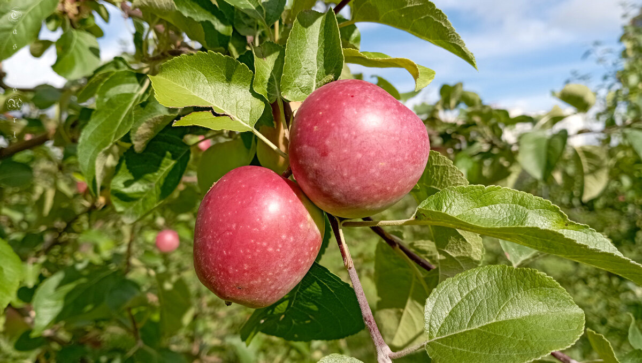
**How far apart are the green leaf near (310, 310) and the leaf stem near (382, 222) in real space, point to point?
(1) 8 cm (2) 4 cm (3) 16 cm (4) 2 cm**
1

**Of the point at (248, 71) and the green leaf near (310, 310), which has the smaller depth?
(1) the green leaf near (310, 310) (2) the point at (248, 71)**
2

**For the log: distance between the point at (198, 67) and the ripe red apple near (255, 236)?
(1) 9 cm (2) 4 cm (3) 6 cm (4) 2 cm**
1

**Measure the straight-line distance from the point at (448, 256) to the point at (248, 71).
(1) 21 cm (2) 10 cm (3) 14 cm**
3

